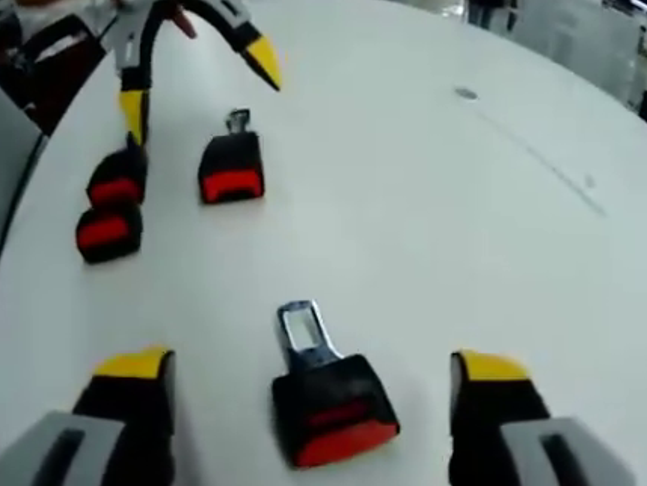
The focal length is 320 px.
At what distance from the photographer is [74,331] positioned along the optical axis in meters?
0.162

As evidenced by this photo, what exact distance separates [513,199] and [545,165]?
0.099m

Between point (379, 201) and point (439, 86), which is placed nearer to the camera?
point (379, 201)

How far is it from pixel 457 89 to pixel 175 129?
1.291 feet

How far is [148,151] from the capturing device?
0.975ft

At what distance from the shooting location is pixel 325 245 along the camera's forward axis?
0.216m

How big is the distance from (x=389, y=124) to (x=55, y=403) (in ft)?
1.268

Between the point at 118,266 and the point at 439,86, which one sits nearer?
the point at 118,266

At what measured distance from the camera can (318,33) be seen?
609 millimetres

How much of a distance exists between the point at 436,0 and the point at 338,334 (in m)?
6.133

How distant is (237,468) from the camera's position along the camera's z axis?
0.124 m

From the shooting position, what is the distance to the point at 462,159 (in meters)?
0.285

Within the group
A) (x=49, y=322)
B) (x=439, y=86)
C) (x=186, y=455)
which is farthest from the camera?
(x=439, y=86)

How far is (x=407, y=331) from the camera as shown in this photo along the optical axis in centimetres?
17.5

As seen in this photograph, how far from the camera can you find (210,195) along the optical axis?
0.227 meters

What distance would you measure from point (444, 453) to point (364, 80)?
1.435 ft

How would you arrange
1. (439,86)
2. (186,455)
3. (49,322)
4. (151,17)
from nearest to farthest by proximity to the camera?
(186,455)
(49,322)
(151,17)
(439,86)

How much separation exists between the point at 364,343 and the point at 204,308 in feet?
0.317

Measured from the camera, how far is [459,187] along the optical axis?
0.842ft

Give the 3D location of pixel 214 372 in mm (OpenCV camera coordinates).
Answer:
(-58, 72, 157)

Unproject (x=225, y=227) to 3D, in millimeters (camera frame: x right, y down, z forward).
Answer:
(-72, -11, 226)

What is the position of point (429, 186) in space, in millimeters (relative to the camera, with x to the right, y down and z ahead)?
(90, -46, 257)

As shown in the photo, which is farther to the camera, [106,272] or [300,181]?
[300,181]
